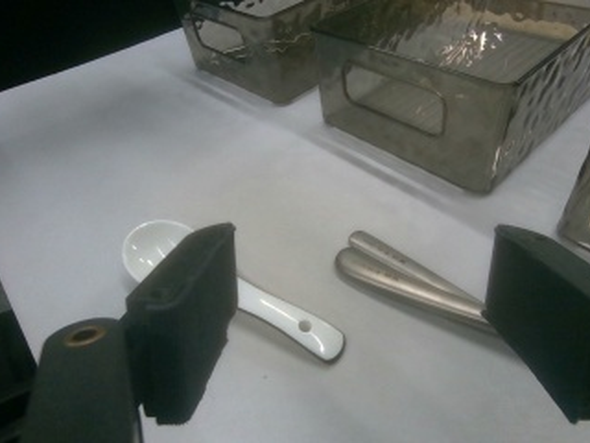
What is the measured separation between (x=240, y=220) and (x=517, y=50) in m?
0.320

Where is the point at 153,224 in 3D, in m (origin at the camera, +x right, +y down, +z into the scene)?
(-0.081, 0.002, 0.239)

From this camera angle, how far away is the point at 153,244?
0.237 m

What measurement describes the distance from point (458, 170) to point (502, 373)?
0.125 metres

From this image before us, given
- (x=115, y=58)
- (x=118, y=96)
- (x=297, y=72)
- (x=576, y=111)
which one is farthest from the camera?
(x=115, y=58)

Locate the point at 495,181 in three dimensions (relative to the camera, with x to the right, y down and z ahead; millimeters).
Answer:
(125, -25, 240)

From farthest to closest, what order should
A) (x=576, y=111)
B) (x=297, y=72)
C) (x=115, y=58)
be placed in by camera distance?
(x=115, y=58)
(x=297, y=72)
(x=576, y=111)

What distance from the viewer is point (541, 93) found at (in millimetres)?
221

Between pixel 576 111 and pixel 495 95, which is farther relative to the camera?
pixel 576 111

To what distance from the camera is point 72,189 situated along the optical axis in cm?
31.7

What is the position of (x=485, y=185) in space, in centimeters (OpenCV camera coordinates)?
(11.8, -2.2, 23.9)

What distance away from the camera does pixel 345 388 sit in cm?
17.7

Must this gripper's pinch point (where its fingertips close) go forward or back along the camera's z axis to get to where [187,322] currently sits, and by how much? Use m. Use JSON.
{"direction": "back", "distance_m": 0.041}

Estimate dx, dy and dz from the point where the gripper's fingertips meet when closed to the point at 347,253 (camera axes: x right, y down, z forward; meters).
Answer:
(0.013, 0.012, 0.115)

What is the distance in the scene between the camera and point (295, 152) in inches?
12.17

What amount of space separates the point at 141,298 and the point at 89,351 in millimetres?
11

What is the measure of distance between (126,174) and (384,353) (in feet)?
0.785

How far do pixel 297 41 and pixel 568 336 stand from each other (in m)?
0.319

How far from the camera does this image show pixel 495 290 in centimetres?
9.5

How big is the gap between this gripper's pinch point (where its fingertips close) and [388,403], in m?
0.095

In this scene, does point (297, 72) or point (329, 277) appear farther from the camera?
point (297, 72)

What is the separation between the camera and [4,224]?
29.9 centimetres

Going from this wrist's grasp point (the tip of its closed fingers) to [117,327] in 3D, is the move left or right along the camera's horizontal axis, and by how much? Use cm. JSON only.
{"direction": "left", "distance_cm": 4.7}

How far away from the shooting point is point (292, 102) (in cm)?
36.2

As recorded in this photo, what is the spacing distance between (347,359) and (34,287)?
0.632 feet

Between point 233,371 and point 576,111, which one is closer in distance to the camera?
point 233,371

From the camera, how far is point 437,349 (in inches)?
7.17
